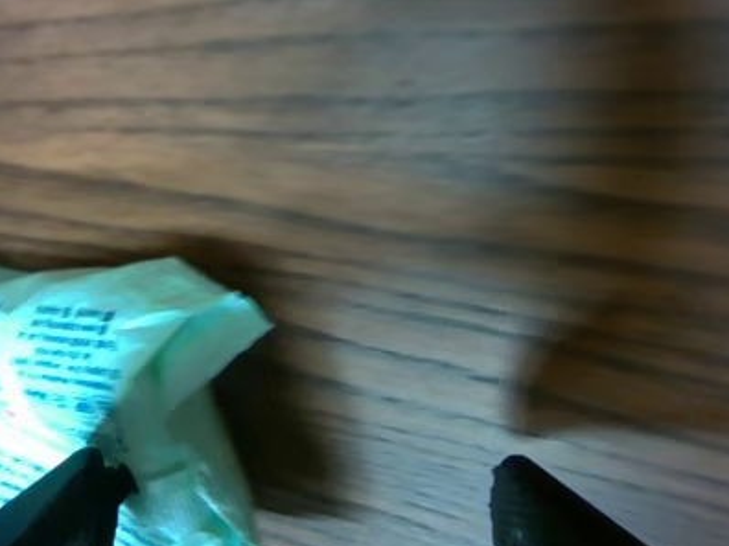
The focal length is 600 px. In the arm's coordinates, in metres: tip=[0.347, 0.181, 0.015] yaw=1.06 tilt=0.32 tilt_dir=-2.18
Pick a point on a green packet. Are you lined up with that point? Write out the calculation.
Green packet: at (57, 361)
Spot straight below the gripper: (354, 405)
Error right in the image ~ -0.047 m
Error up in the image ~ 0.014 m
Image right, in the arm's axes = (cos(yaw), sin(yaw)) = (cos(1.06), sin(1.06)) = (0.489, 0.872)
Image up, in the arm's axes = (-sin(yaw), cos(yaw)) = (-0.872, 0.489)
Move = error right * image right + error up * image up = -0.047 * (0.489, 0.872) + 0.014 * (-0.872, 0.489) = (-0.035, -0.034) m
New position = tip + move = (0.347, 0.181) + (-0.035, -0.034) = (0.312, 0.147) m
Length of the move = sqrt((-0.035)**2 + (-0.034)**2) = 0.049 m
Lined up (within 0.02 m)? 0.049 >= 0.02, so no
